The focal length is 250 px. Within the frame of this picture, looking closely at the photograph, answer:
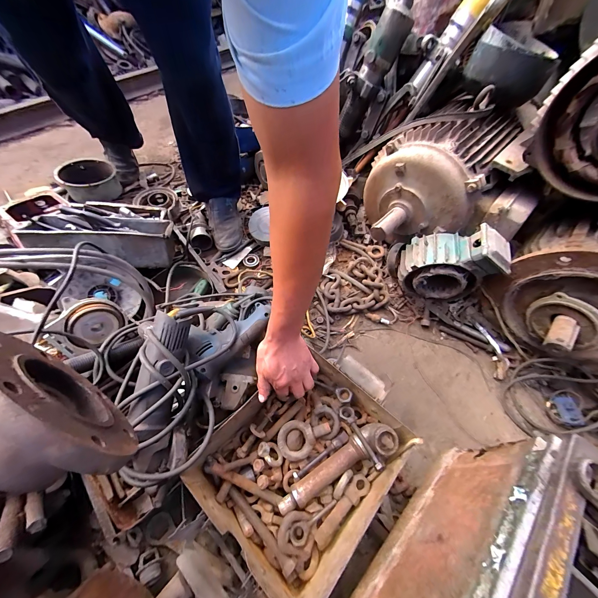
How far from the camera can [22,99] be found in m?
1.121

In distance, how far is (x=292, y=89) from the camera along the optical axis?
20.0cm

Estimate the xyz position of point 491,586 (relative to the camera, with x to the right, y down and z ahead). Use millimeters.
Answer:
(160, 239, 210)

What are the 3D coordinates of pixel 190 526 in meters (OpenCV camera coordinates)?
(-0.164, 0.345, 0.385)

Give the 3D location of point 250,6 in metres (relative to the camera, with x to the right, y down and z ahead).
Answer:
(-0.033, -0.198, 0.171)

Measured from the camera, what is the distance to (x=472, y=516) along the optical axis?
30.5 centimetres

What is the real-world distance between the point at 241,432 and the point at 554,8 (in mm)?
1362

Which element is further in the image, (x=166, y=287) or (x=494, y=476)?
(x=166, y=287)

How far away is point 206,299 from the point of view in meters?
0.641

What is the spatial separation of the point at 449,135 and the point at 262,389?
0.731m

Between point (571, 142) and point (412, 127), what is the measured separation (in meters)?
0.322

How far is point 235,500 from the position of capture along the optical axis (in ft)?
1.466

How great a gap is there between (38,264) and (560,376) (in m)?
1.189

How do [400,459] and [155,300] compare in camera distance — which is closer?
[400,459]

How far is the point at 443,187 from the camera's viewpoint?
0.604m

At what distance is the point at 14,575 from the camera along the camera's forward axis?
221 mm

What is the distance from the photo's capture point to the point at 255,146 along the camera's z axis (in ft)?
2.790

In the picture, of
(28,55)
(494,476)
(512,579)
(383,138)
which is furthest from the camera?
(383,138)

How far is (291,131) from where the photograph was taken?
0.223 meters

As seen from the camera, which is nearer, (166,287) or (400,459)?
(400,459)

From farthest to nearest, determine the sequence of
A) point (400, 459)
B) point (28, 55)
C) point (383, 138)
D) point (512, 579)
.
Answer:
point (383, 138), point (28, 55), point (400, 459), point (512, 579)

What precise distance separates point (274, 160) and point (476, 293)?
66.8cm

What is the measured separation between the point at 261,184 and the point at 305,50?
77.7cm
